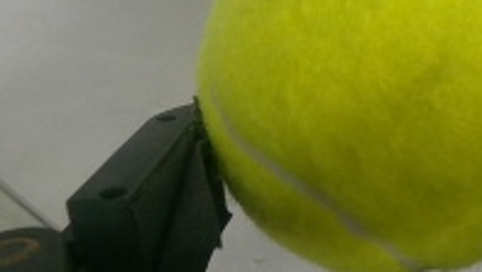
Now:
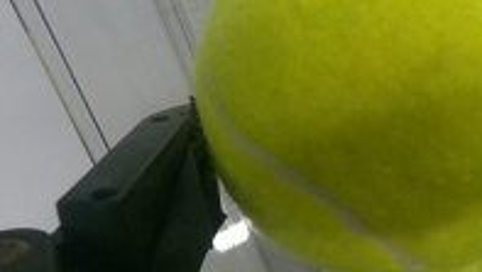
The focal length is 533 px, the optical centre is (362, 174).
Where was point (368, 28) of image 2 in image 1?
moved
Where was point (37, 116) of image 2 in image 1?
out of view
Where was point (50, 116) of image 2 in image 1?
out of view
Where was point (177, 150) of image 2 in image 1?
on the gripper
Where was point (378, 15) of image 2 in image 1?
moved
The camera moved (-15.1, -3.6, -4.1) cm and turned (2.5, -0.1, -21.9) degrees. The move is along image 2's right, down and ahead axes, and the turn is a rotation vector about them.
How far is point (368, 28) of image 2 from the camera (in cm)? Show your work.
Match in image 1: it moved, so can't triangulate
Depth ≈ 6.5 cm
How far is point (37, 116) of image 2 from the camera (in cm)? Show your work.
Match in image 1: out of view, so can't triangulate
Depth ≈ 16.4 cm
